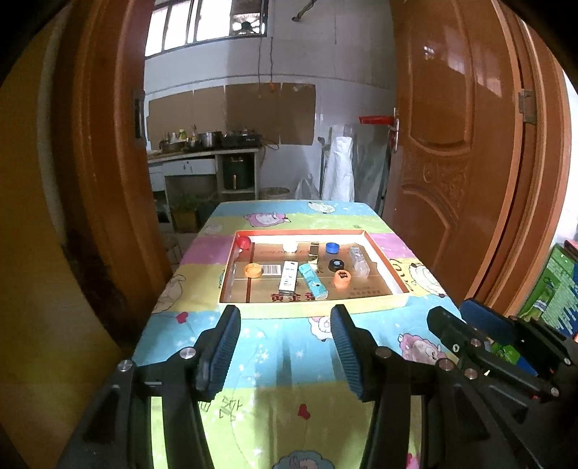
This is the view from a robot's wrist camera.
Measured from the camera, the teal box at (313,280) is 369 mm away.
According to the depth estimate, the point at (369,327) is 299 mm from the camera.
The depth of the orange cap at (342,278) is 376 mm.
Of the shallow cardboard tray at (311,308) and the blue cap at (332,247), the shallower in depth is the shallow cardboard tray.
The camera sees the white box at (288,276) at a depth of 377 mm.
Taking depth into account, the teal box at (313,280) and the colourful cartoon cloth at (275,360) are 156 mm apart.
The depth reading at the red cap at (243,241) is 464 mm.
